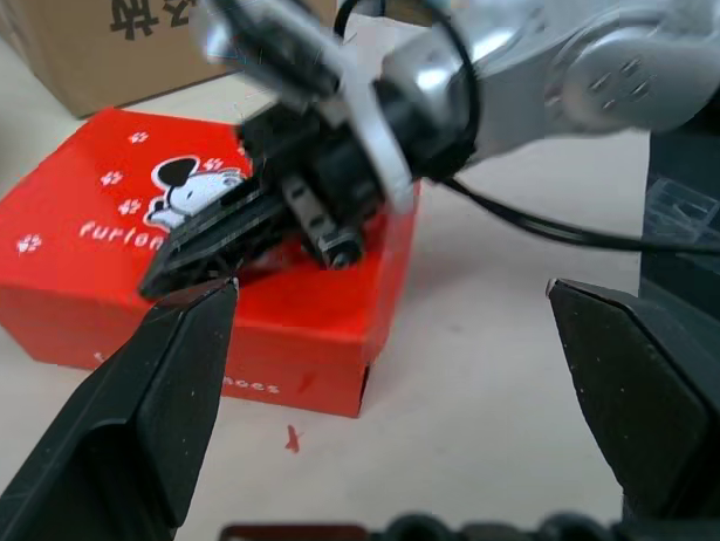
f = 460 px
the spot at (x=162, y=246) depth (from camera) - 19.5cm
the spot at (x=146, y=266) depth (from camera) - 20.6cm
the spot at (x=271, y=14) depth (from camera) - 13.4cm
the spot at (x=416, y=422) depth (from camera) - 24.4cm
the spot at (x=652, y=81) depth (from camera) - 17.8cm
the spot at (x=515, y=81) depth (from camera) - 18.1cm
depth to the spot at (x=255, y=135) - 19.0cm
